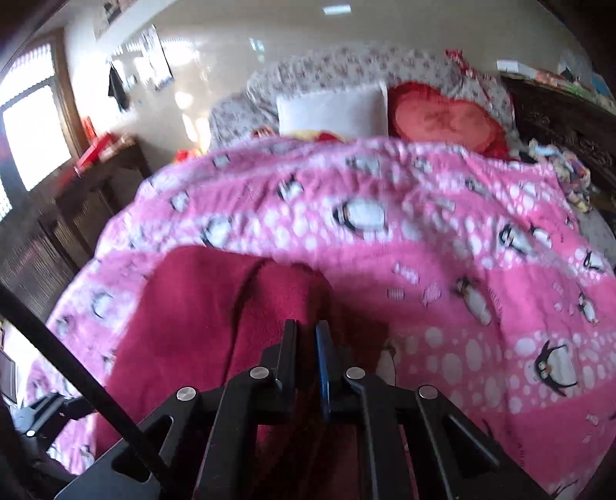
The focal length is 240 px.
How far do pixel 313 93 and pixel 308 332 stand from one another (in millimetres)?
868

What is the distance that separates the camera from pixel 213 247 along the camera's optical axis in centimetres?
28.6

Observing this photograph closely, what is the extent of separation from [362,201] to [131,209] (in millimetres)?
470

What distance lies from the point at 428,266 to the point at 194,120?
158.0cm

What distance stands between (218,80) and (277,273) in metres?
1.391

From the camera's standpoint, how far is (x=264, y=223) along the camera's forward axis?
0.884 feet

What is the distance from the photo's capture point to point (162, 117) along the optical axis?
118.6cm

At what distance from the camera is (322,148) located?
434 mm

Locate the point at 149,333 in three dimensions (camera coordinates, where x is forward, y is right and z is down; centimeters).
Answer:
(13.5, -10.8, 4.8)

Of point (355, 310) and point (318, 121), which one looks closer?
point (355, 310)

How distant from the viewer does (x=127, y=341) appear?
13.4cm

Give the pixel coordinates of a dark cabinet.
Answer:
[77,207]

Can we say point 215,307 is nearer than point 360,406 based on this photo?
No

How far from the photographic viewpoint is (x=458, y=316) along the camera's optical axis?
145 mm

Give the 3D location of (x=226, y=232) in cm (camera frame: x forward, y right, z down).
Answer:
(28.8, -9.9, -4.1)

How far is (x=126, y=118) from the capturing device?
1200mm

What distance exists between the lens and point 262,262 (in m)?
0.161

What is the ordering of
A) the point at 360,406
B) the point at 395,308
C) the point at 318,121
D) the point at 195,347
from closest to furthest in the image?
the point at 360,406 → the point at 195,347 → the point at 395,308 → the point at 318,121
